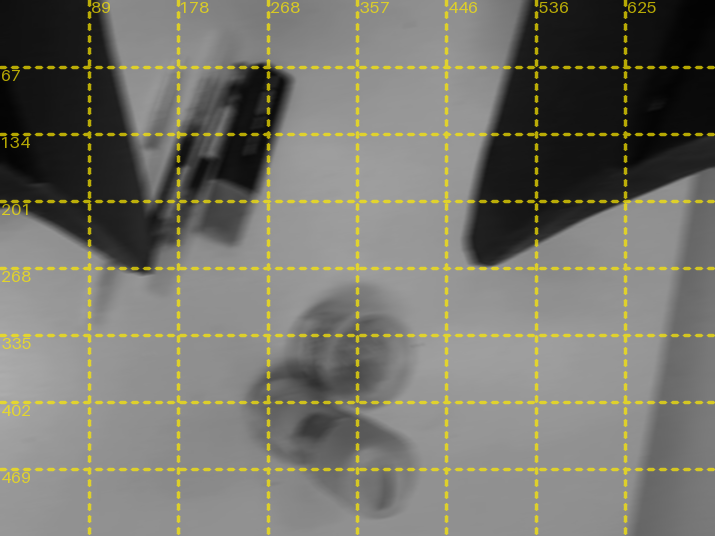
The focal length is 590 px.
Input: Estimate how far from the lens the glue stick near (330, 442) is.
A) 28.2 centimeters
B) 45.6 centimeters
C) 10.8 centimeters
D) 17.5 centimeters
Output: A
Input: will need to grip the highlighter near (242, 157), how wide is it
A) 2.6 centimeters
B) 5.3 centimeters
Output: A
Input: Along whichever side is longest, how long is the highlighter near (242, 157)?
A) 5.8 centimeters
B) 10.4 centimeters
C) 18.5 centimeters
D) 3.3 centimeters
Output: B
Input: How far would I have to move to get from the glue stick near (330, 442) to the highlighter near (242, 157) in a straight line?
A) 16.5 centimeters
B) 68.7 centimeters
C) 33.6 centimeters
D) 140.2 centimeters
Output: A
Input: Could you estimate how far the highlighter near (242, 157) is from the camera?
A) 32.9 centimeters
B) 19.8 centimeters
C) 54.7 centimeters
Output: A
